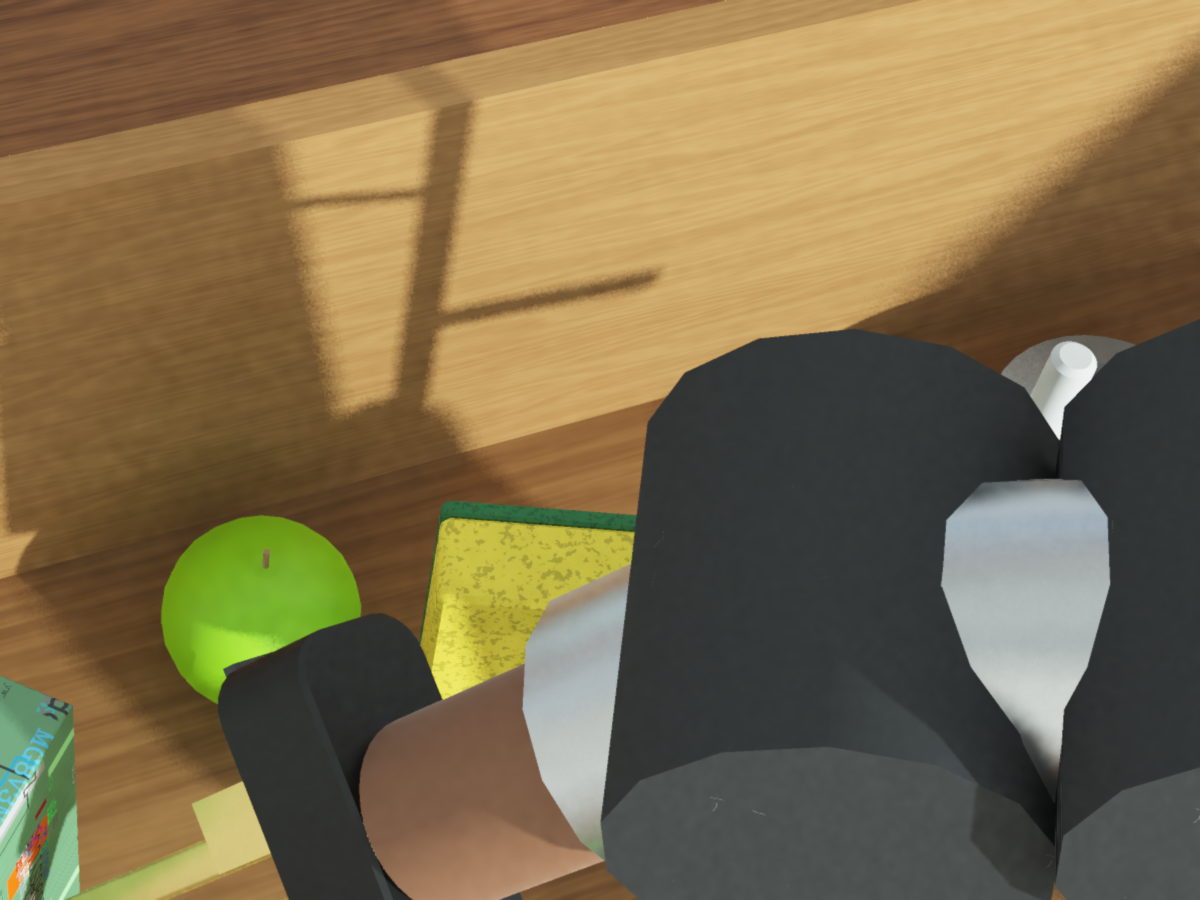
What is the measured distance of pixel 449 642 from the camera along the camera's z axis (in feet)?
2.72

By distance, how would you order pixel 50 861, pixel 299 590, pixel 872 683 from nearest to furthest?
pixel 872 683 < pixel 50 861 < pixel 299 590

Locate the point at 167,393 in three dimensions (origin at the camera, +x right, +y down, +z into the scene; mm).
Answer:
(-164, -21, 979)

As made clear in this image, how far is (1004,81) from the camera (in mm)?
1042

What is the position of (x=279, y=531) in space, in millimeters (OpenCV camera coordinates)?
(-123, 31, 989)

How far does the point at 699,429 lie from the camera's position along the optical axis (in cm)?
63.9

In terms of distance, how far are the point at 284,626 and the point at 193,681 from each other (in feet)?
0.15

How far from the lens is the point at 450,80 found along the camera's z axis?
3.000 feet

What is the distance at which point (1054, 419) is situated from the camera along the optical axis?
0.77 meters

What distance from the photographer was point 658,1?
2.26m

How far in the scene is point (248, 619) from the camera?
0.97 m

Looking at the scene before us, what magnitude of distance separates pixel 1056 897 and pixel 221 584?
1.153 ft

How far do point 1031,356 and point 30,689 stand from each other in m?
0.51

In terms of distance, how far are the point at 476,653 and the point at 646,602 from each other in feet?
0.71

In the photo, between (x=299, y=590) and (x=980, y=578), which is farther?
(x=299, y=590)

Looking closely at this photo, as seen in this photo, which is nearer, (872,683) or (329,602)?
(872,683)

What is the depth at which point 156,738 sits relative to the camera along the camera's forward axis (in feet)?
3.30

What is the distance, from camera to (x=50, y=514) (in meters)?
1.01

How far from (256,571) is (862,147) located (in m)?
0.30

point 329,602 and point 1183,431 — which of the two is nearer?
point 1183,431

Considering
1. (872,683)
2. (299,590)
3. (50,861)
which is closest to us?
(872,683)

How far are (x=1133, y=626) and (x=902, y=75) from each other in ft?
1.57

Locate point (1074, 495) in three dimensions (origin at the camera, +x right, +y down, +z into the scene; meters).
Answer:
(0.111, 0.011, 0.604)
